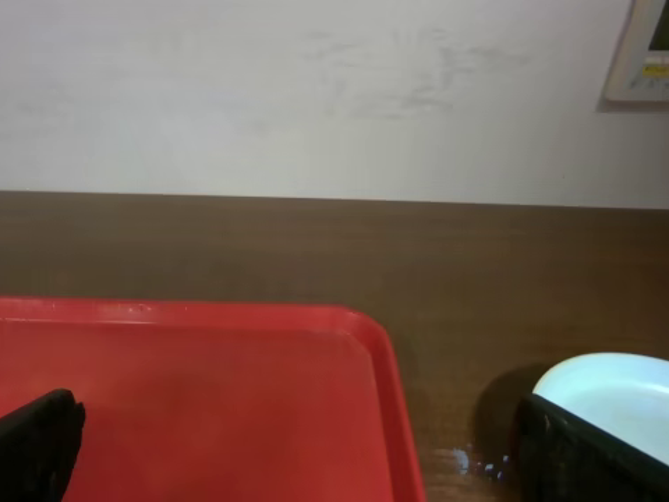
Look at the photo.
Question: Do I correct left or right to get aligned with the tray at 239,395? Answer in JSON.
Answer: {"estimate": "left"}

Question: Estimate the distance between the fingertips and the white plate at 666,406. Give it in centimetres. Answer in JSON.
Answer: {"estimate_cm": 32}

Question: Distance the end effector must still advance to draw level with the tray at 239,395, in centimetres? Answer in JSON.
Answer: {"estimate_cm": 17}

